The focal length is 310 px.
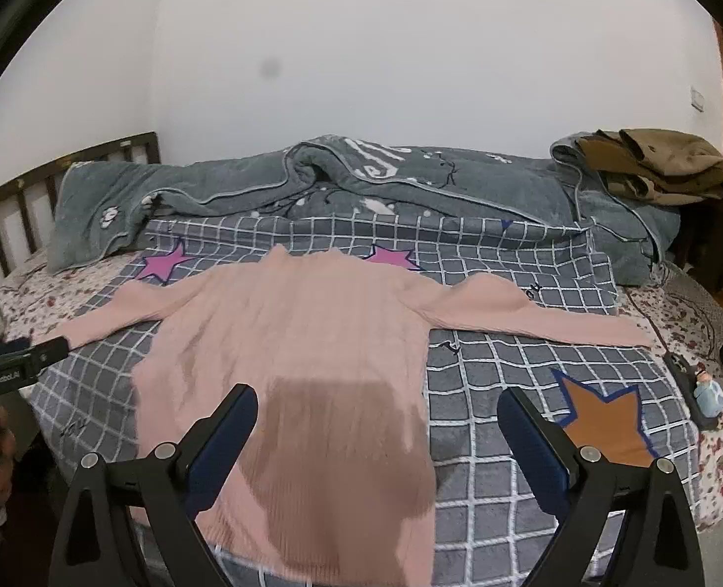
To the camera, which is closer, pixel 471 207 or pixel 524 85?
pixel 471 207

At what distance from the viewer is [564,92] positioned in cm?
67.8

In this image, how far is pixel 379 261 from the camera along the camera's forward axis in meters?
0.543

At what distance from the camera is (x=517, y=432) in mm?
83

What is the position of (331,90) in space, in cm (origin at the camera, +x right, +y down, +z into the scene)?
(-10.9, -67.3, 84.6)

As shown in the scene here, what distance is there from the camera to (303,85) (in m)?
0.848

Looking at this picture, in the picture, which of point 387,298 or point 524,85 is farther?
point 524,85

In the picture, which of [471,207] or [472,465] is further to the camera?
[471,207]

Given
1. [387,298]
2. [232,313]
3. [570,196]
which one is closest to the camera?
[232,313]

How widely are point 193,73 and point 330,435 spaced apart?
1.342 m

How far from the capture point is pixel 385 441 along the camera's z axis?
23.1 cm

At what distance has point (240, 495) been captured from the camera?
0.655 ft

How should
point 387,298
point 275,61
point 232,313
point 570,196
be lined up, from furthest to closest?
point 275,61 → point 570,196 → point 387,298 → point 232,313

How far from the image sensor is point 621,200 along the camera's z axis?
46.7 centimetres

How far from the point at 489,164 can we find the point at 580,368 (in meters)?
0.593

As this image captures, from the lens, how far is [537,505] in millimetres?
182

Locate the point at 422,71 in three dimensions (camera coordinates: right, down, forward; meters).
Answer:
(0.181, -0.705, 0.762)

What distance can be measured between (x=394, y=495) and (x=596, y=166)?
26.03 inches

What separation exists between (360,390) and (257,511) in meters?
0.149

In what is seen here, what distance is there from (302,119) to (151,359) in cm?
90.8

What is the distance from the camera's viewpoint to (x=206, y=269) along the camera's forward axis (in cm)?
54.0

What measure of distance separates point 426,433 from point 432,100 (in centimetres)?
93.7

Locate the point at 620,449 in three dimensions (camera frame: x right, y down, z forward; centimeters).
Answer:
(25.2, 15.2, 18.8)
